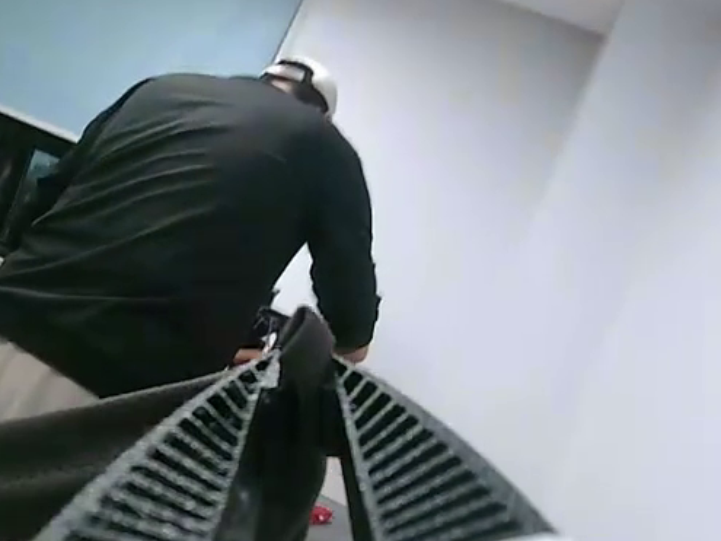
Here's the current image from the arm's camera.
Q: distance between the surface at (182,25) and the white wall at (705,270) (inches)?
68.1 inches.
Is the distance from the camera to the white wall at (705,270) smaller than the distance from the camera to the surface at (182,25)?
Yes.
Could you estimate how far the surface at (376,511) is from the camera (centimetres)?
9.0 centimetres.
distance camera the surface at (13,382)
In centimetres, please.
71.9 centimetres.
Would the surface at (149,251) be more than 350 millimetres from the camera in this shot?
Yes.
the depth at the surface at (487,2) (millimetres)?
2025 millimetres.
